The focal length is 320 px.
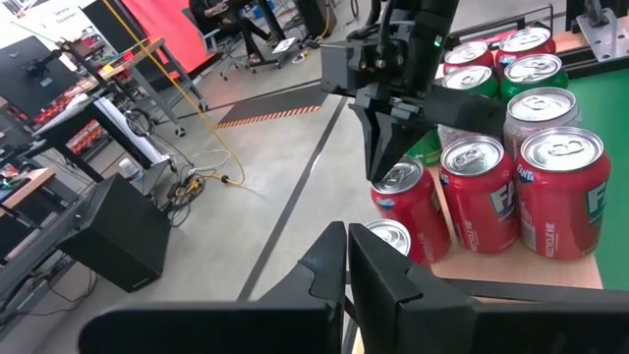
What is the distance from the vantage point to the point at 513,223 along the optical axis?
1.028 ft

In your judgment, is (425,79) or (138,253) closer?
(425,79)

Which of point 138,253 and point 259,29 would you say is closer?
point 138,253

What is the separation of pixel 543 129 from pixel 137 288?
7.826ft

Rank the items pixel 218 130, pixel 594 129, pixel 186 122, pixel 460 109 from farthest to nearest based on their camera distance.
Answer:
pixel 186 122 > pixel 218 130 > pixel 594 129 > pixel 460 109

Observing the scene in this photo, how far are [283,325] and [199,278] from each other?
81.64 inches

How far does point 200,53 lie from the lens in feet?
16.47

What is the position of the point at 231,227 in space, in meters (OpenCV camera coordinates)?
(-0.575, 0.321, 2.133)

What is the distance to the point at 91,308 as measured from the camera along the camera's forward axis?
212.6 cm

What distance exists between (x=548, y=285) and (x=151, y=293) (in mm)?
2200

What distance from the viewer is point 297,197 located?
2.04m

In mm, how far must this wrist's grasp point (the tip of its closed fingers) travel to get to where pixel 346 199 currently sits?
1727

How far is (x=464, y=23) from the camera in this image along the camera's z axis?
275.0cm

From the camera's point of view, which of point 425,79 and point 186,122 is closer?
point 425,79

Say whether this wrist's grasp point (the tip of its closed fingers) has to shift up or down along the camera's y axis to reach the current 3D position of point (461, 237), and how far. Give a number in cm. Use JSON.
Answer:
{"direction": "down", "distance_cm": 4.4}

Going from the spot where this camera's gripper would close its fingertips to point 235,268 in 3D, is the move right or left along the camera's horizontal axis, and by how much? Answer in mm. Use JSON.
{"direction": "left", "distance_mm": 480}

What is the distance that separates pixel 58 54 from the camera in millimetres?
2487

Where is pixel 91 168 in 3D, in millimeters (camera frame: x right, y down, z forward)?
(-1894, -93, 2649)

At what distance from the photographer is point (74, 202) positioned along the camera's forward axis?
7.227ft

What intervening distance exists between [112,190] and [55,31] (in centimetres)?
370.3

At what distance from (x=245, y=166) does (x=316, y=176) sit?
79.7cm

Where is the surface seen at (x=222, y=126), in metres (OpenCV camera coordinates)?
(-1.030, -0.581, 3.461)

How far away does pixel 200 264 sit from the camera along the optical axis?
199.7cm

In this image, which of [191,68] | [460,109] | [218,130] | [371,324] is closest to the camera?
[371,324]

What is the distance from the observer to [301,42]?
162.41 inches

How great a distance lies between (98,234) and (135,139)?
1485 millimetres

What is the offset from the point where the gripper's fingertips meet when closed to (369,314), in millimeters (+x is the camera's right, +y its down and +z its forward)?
(3, 14, -31)
